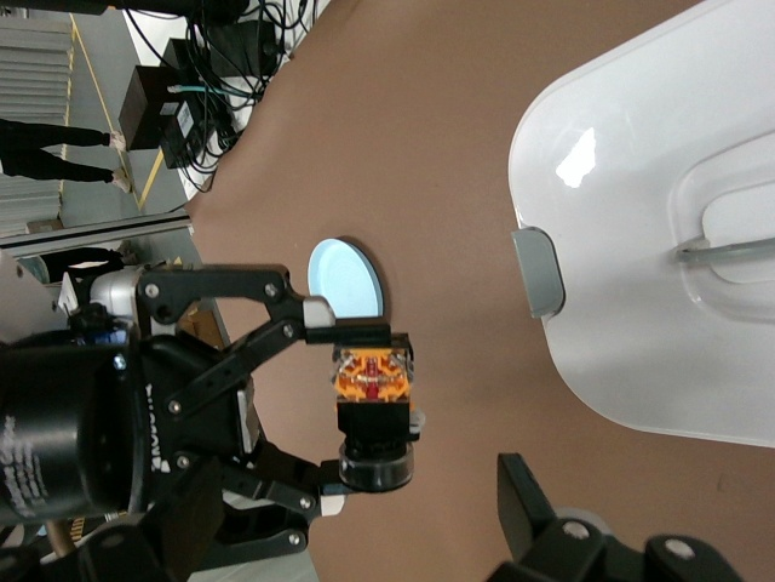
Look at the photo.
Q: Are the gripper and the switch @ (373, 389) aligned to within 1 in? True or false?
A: true
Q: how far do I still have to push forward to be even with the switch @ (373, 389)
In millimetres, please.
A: 40
